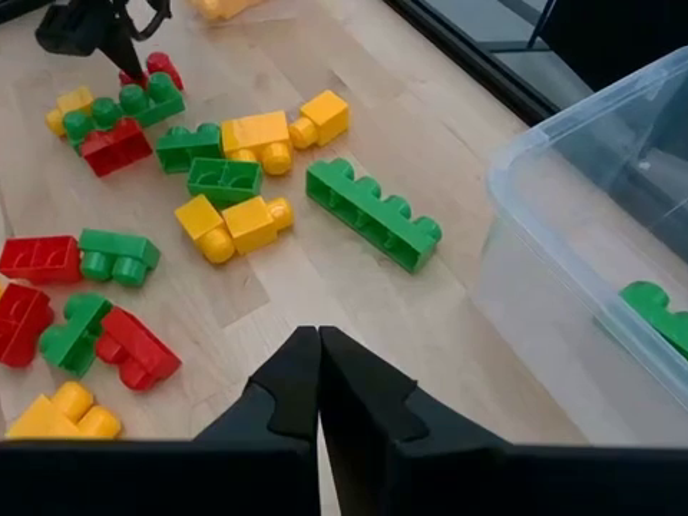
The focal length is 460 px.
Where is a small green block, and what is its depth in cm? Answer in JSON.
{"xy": [224, 179], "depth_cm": 41.6}
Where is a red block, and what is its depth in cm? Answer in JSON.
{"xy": [132, 350], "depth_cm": 35.2}
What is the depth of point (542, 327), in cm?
29.5
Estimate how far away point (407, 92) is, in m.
0.482
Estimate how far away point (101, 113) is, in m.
0.471
